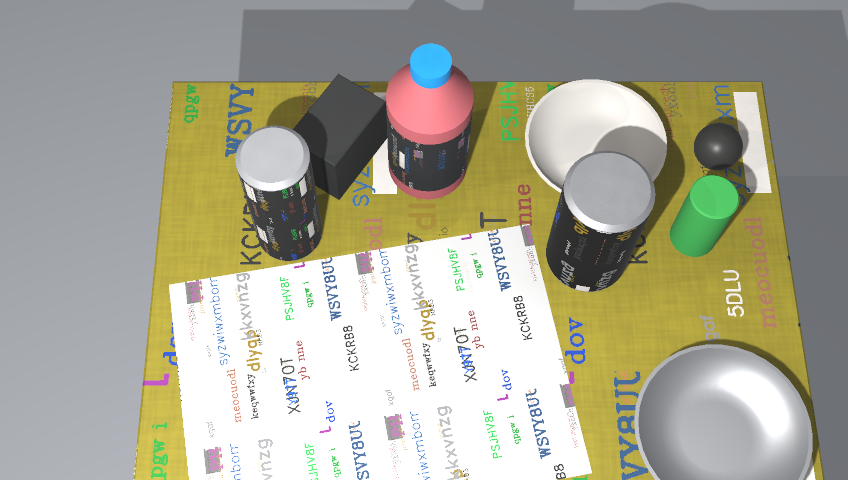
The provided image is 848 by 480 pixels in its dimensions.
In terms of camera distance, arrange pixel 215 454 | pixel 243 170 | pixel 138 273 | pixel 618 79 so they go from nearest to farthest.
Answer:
pixel 243 170
pixel 215 454
pixel 138 273
pixel 618 79

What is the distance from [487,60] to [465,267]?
101.1 cm

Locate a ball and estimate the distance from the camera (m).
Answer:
[718, 146], 0.910 m

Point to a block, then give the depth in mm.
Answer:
[342,134], 882 mm

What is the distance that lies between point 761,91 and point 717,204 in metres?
0.18

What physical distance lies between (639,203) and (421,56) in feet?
0.62

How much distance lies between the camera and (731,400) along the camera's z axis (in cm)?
85.6

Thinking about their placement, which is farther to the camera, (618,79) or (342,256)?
(618,79)

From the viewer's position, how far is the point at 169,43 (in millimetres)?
1865

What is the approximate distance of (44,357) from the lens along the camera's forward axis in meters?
1.64

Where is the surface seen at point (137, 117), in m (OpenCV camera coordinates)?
(-0.465, -0.199, 1.805)

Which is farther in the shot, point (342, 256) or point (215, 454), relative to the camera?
point (342, 256)

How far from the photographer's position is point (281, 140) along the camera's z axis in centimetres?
79.7

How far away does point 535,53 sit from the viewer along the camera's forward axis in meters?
1.87

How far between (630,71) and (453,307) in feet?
3.51

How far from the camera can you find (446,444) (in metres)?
0.84

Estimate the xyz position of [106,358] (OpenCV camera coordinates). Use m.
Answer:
(-0.467, 0.174, 1.637)

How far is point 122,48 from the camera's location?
1.86m

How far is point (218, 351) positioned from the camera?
2.858ft
